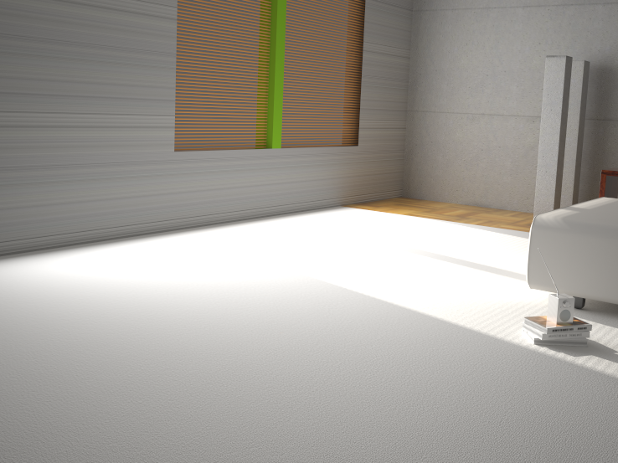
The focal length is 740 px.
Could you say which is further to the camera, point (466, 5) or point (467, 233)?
point (466, 5)

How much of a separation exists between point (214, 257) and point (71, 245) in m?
1.09

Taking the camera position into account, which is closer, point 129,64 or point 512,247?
point 129,64

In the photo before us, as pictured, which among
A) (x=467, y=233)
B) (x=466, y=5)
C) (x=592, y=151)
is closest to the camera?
(x=467, y=233)

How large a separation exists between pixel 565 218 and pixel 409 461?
7.75ft

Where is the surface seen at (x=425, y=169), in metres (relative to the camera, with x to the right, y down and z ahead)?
(1.45, -0.77, 9.09)

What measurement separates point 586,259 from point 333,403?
6.65 feet

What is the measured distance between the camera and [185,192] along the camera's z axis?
6311 mm

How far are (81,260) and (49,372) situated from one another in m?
2.09

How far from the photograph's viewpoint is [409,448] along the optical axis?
245cm

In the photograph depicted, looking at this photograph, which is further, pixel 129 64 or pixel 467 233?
pixel 467 233

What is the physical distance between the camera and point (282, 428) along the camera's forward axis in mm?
2565

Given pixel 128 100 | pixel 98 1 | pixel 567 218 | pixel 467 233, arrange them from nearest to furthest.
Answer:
pixel 567 218
pixel 98 1
pixel 128 100
pixel 467 233

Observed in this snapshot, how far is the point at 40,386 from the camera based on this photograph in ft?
9.37

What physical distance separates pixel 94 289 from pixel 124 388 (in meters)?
1.54

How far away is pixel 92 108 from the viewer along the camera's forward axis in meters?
5.44

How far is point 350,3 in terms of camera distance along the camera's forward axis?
26.2 feet

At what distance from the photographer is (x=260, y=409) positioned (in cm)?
271

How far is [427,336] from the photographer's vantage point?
3.63 meters

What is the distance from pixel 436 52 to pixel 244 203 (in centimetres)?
343

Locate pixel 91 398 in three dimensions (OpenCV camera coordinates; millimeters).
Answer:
(-791, 606, 2764)

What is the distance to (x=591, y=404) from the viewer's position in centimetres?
286

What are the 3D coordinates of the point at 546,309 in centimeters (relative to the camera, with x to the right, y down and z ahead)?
(136, 45, 422)
